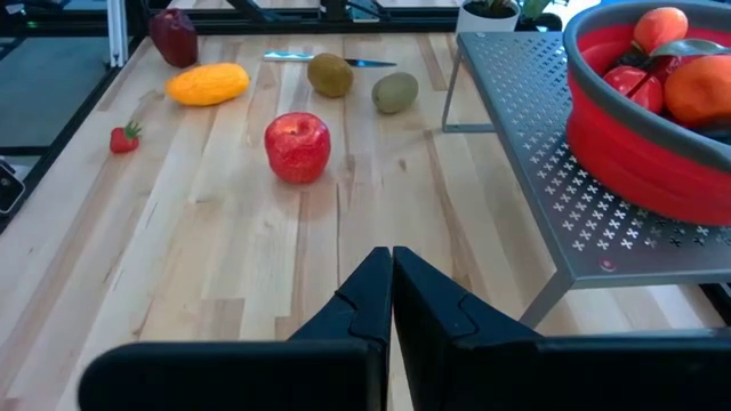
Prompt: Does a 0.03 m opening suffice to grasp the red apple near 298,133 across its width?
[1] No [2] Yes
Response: 1

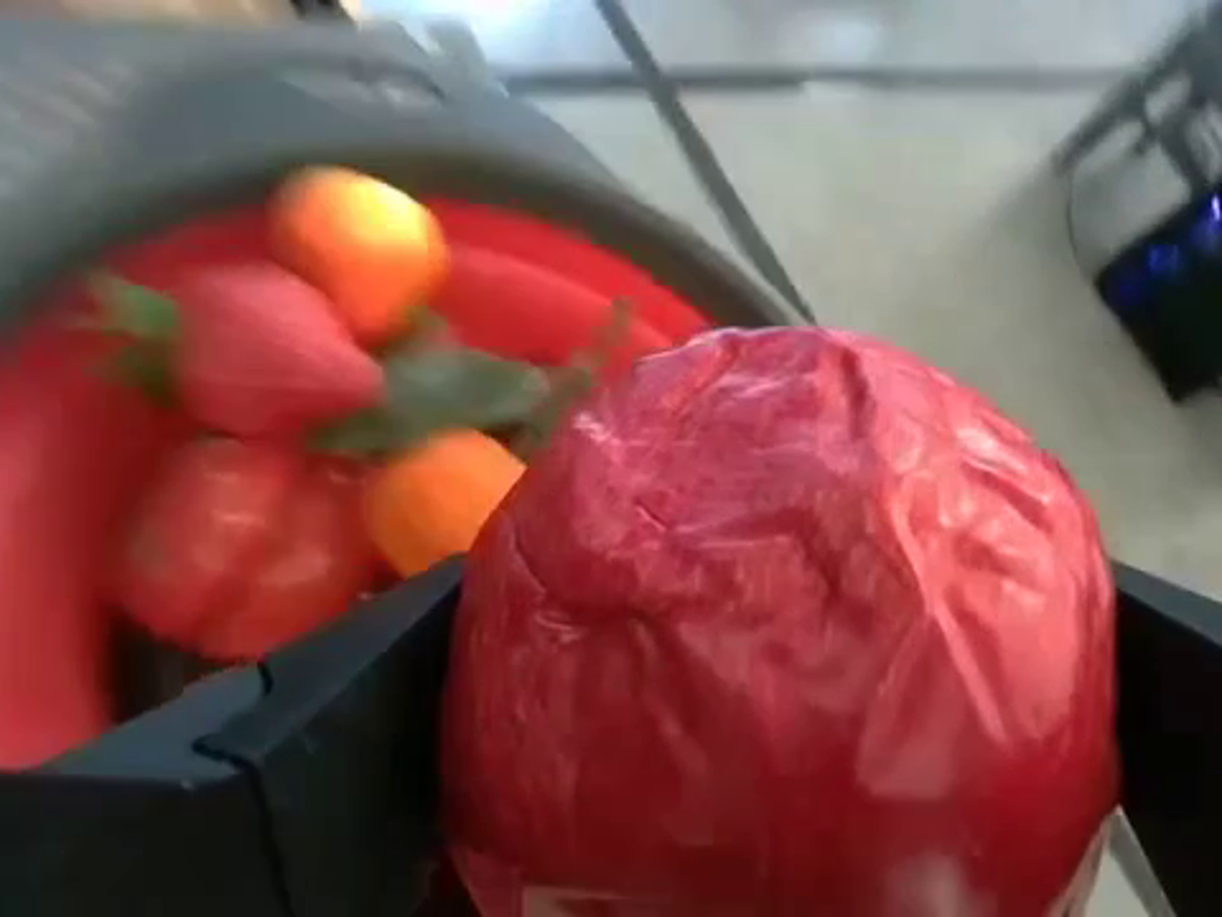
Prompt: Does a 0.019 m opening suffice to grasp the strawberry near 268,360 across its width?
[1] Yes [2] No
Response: 2

